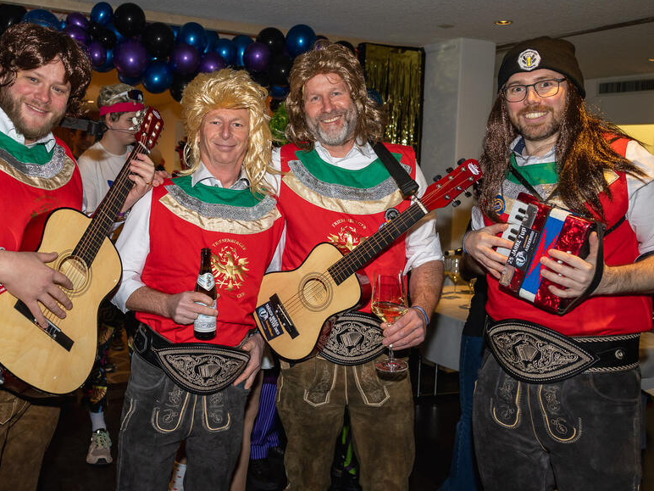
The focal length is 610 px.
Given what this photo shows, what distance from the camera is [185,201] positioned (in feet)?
7.73

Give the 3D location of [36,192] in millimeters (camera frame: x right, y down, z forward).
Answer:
(-1055, -190, 2140)

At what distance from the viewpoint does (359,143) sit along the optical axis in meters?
2.73

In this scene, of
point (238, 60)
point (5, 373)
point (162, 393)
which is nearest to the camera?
point (5, 373)

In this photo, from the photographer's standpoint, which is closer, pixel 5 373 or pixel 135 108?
pixel 5 373

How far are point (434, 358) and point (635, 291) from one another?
2504mm

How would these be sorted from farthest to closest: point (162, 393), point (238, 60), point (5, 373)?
point (238, 60), point (162, 393), point (5, 373)

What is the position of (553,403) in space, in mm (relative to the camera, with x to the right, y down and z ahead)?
(745, 520, 2102)

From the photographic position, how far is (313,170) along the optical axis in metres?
2.61

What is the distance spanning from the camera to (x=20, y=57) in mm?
2140

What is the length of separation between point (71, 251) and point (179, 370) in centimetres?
58

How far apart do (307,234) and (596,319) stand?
1105 mm

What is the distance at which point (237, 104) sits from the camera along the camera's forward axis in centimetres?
248

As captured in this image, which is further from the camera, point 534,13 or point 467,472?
point 534,13

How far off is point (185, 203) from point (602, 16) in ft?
18.3

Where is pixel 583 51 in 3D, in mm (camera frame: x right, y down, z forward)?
(3331, -2539, 8189)

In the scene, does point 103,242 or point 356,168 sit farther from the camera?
point 356,168

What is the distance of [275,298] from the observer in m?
2.42

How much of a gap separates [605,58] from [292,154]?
7.57 metres

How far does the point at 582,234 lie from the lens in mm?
1936

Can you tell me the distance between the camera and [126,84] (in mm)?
4876

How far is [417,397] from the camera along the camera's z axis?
5.63 m

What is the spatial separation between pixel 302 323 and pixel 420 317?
0.47 metres
